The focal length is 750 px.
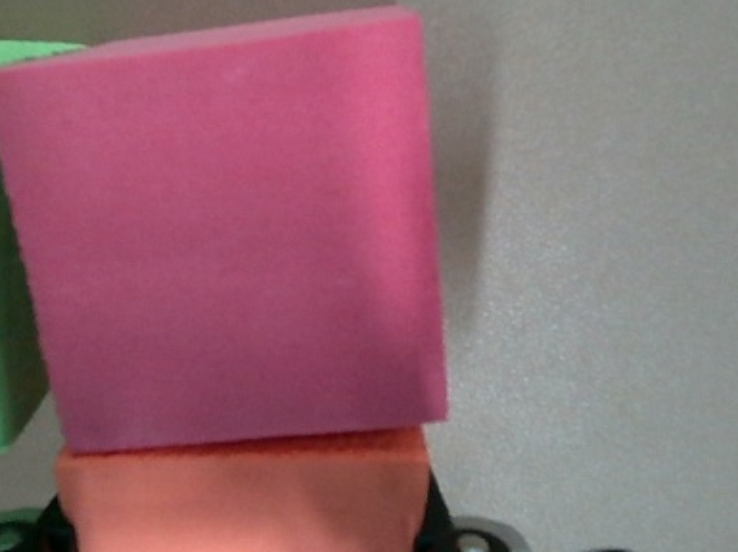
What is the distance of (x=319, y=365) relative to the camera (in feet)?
0.356

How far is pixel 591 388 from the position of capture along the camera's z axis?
17.7cm

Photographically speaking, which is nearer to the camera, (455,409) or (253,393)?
(253,393)

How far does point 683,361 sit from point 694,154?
0.048 meters

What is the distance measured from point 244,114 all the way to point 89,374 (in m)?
0.046

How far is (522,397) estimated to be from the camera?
0.582ft

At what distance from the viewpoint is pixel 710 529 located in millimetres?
192

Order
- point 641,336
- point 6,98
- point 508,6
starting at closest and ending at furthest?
point 6,98 < point 508,6 < point 641,336

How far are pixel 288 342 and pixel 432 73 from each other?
7.1cm

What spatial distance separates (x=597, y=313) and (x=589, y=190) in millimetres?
28

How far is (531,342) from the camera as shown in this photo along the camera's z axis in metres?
0.172

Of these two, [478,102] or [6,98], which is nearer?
[6,98]

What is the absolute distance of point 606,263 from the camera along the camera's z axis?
0.166 metres

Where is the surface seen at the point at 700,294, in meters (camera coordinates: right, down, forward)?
(0.072, 0.004, 0.169)

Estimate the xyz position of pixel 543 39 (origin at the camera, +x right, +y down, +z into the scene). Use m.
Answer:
(0.035, -0.047, 0.148)

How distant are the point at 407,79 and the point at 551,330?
9.2 centimetres

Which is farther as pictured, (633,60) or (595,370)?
(595,370)

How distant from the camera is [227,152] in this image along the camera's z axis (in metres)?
0.095

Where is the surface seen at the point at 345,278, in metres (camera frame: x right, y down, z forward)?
(-0.003, 0.000, 0.103)

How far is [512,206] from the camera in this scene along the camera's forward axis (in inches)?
6.32

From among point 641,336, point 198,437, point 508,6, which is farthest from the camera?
point 641,336

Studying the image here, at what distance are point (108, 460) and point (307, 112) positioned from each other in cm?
6.2

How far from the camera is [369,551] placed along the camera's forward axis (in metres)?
0.121
